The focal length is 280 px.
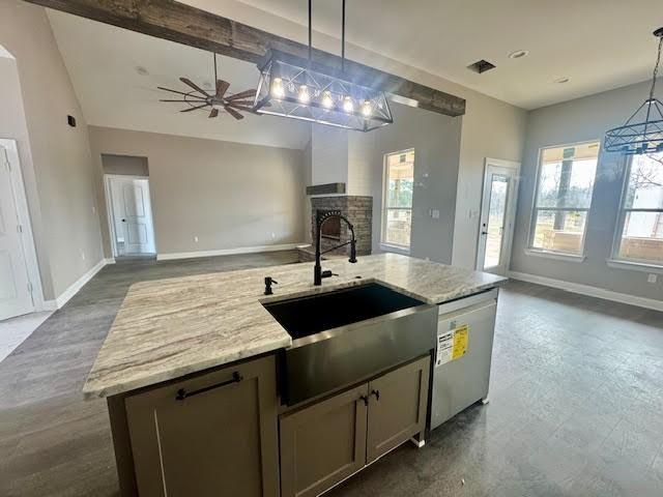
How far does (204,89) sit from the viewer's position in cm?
520

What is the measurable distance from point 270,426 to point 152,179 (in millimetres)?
7035

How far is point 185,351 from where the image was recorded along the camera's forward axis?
36.6 inches

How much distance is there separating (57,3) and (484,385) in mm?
3885

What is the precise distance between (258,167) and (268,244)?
217cm

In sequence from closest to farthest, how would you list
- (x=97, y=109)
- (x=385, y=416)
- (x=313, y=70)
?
(x=385, y=416) → (x=313, y=70) → (x=97, y=109)

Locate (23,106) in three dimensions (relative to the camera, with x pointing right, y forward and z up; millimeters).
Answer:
(-3537, 3234, 1635)

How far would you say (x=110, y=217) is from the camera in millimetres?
6328

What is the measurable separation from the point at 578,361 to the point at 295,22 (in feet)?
13.2

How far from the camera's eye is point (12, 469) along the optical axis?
151 centimetres

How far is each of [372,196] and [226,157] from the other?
13.2 ft

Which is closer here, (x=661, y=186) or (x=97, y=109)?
(x=661, y=186)

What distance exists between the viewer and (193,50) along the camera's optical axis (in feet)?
14.3

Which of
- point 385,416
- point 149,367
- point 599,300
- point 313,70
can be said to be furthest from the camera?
point 599,300

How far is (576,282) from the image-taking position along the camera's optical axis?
4.49 metres

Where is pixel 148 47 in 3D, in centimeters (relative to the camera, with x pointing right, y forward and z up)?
(-279, 430, 308)

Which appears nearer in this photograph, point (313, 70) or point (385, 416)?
point (385, 416)

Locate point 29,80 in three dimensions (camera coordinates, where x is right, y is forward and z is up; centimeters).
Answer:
(-364, 339, 203)

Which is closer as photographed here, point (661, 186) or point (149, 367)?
point (149, 367)

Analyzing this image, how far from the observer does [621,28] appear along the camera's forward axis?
8.61 ft

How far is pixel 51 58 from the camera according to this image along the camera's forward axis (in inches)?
158

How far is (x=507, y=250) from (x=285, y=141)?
19.7 feet

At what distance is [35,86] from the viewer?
11.6ft
